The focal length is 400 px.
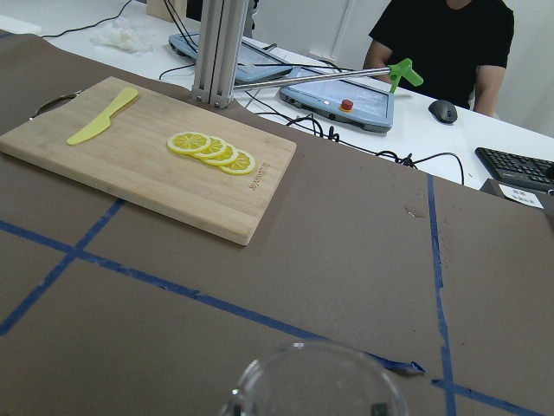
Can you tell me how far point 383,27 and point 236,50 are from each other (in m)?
1.161

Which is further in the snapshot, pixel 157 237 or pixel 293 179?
pixel 293 179

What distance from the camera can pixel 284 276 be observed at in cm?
44.7

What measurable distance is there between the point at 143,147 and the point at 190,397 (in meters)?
0.332

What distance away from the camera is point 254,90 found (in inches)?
40.61

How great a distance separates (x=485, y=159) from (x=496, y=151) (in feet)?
0.220

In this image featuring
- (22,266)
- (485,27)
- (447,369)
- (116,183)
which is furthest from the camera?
(485,27)

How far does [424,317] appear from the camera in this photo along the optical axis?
1.474ft

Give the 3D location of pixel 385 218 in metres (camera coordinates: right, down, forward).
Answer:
(0.154, 0.017, 0.571)

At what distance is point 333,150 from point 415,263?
0.827 ft

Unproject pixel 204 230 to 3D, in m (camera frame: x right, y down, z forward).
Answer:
(-0.086, 0.029, 0.469)

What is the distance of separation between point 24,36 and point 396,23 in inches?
50.85

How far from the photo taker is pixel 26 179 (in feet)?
1.521

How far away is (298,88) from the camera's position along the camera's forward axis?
1.026 metres

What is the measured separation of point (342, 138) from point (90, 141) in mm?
580

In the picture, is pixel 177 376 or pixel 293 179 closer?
pixel 177 376

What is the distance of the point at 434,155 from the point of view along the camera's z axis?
98.4cm

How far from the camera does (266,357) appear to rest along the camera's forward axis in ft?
1.201

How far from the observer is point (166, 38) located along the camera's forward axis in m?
1.149

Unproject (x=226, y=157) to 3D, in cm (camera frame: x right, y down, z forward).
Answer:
(-7.1, -6.7, 54.7)

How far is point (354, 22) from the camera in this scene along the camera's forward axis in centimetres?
235.2

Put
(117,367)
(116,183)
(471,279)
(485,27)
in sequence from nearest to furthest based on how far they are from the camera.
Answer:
(117,367) < (116,183) < (471,279) < (485,27)

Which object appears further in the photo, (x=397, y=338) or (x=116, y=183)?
(x=116, y=183)
